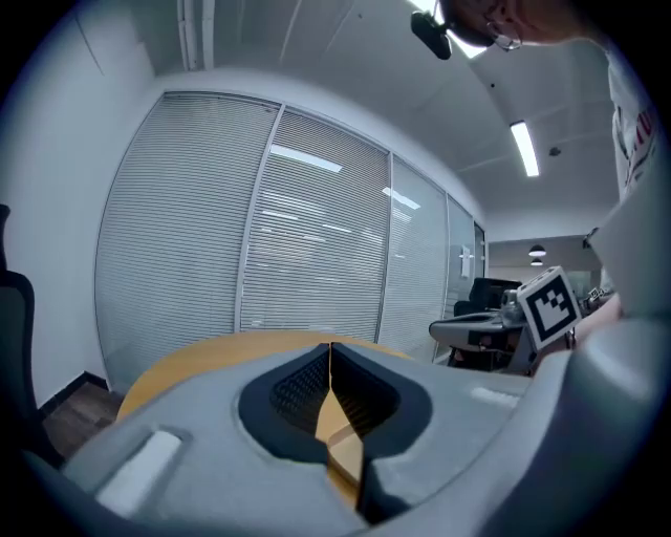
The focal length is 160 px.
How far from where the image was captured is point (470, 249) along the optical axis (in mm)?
2208

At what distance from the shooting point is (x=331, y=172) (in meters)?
1.110

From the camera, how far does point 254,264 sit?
2.893ft

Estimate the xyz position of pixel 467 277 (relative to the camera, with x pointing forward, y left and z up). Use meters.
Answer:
(2.134, -2.153, -0.171)

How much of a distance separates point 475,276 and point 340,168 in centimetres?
310.9

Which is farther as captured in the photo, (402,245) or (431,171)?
(431,171)

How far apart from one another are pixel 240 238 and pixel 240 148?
24.81 inches

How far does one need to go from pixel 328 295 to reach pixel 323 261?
9.43 inches

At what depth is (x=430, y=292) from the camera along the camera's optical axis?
1.637 metres

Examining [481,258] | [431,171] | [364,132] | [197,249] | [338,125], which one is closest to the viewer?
[197,249]

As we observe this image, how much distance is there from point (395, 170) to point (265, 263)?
1524 mm

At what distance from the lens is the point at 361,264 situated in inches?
48.10

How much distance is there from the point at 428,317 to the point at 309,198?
1.746 metres

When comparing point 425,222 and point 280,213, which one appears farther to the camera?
point 425,222

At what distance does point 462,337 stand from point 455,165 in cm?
328.7

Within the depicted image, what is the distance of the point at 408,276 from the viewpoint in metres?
1.461

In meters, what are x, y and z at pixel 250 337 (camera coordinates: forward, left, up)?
(0.703, 0.428, -0.355)

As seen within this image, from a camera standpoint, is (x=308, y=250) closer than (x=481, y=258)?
Yes

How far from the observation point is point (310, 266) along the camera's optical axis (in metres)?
1.042

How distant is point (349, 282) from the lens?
1176 mm

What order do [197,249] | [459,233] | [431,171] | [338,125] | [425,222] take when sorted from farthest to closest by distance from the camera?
[459,233] → [431,171] → [425,222] → [338,125] → [197,249]

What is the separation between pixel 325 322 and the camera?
108.7cm

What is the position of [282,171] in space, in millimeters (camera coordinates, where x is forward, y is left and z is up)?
(948, 355, 649)
